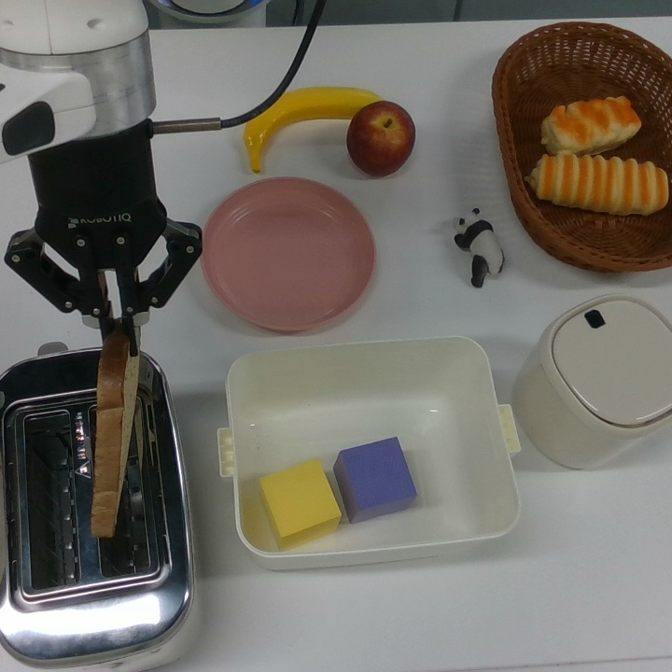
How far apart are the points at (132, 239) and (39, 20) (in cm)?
15.4
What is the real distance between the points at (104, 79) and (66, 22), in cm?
3.4
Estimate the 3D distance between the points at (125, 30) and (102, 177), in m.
0.085
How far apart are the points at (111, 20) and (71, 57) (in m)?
0.029
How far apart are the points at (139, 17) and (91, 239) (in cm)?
14.7
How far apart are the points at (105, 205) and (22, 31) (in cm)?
10.8
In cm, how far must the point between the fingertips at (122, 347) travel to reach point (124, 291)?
5.9
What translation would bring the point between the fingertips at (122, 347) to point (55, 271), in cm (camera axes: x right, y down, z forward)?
-3.8, -5.3, -4.4
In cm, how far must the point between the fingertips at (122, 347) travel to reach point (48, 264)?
8.5
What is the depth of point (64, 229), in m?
0.533
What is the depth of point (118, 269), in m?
0.547
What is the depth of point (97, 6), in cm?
42.9
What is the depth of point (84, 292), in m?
0.563
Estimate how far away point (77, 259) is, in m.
0.540
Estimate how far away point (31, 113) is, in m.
0.432
